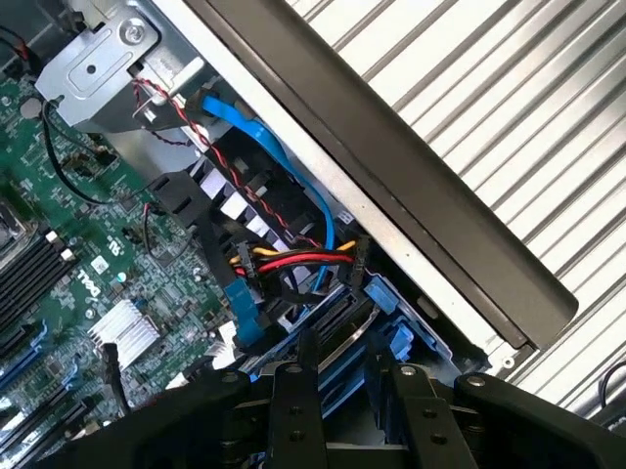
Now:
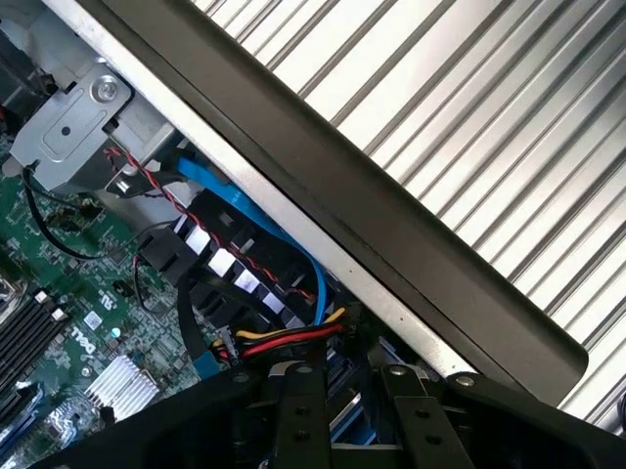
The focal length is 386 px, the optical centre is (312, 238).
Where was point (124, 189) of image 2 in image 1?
[151, 118]
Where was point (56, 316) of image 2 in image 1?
[65, 256]
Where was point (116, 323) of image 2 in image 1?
[123, 269]
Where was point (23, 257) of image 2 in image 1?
[36, 198]
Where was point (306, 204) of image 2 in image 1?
[326, 142]
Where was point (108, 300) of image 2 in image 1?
[115, 246]
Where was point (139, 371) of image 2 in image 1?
[141, 316]
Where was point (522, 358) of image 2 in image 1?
[518, 299]
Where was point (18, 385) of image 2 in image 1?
[22, 321]
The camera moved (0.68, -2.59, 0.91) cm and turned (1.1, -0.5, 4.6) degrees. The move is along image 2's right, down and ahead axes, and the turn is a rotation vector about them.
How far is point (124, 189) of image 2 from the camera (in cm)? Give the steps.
Match in image 1: (151, 118)
Lens distortion: small
Corrected for the turn = (151, 118) rotated by (-1.1, 0.5, -4.6) degrees = (147, 140)
Disparity in y = 140 - 189 = -49 px
Pixels from centre = 140 - 238 = -98 px
Depth = (focal length × move down - pixels from centre × move ahead) / disparity = (386 × (-2.59) - (-98) × 0.91) / (-49) = (-999.74 - (-89.18)) / (-49) = -910.56 / (-49) = 18.6 cm
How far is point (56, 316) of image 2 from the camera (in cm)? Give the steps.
Match in image 1: (65, 256)
Lens distortion: small
Corrected for the turn = (65, 256) rotated by (-1.1, 0.5, -4.6) degrees = (72, 283)
Disparity in y = 283 - 316 = -33 px
Pixels from centre = 283 - 238 = 45 px
Depth = (focal length × move down - pixels from centre × move ahead) / disparity = (386 × (-2.59) - 45 × 0.91) / (-33) = (-999.74 - 40.95) / (-33) = -1040.69 / (-33) = 31.5 cm
